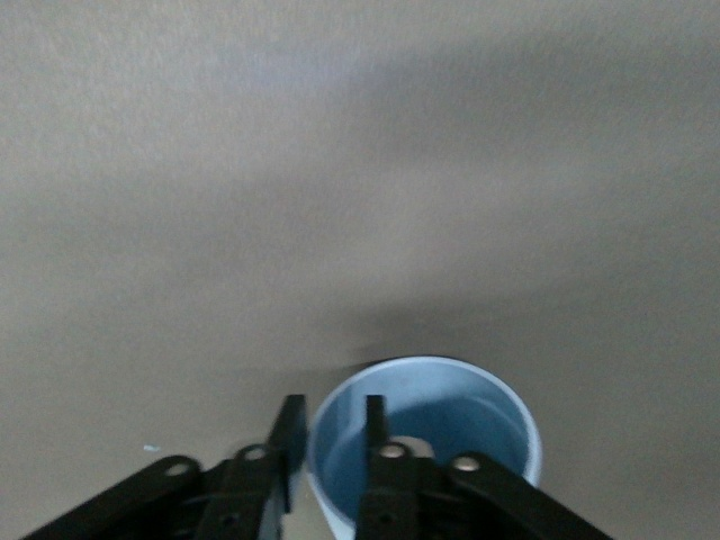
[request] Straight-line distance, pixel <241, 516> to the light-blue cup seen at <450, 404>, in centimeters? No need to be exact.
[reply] 11
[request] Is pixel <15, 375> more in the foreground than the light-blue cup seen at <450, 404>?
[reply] No
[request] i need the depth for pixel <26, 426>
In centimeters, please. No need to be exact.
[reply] 22
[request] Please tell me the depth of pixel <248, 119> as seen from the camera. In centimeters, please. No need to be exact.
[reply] 15
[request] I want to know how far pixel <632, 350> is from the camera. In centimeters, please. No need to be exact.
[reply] 18
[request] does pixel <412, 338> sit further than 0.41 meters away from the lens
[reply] No
